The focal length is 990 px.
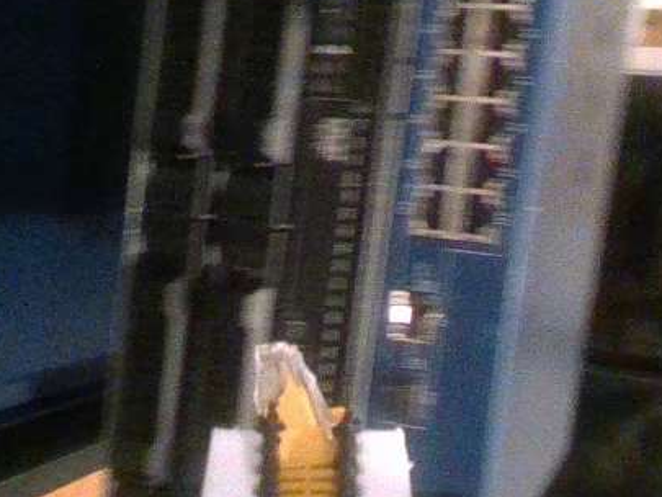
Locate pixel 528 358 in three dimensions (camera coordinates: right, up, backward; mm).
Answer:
(70, -39, -353)

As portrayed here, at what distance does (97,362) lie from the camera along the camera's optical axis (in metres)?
0.537

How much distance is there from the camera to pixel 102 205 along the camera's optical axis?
0.514 metres

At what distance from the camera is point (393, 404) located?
1.054 ft

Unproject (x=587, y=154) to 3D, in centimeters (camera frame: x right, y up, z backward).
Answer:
(10.8, 4.0, -42.3)

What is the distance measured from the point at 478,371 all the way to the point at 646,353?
0.760 metres

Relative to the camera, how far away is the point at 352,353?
0.319m

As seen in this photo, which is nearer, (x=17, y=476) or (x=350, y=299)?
(x=350, y=299)

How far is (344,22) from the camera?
12.32 inches

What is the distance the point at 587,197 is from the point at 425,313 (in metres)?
0.159

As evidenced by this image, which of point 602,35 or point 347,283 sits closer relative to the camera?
point 347,283

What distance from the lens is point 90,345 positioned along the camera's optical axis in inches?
20.83

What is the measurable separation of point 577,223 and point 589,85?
0.065m

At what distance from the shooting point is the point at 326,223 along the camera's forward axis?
0.317m

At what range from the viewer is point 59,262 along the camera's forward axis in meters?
0.488

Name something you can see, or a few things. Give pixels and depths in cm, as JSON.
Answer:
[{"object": "blue switch", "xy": [461, 175], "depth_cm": 31.4}]

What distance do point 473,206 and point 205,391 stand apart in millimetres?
106

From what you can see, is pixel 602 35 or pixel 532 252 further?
pixel 602 35
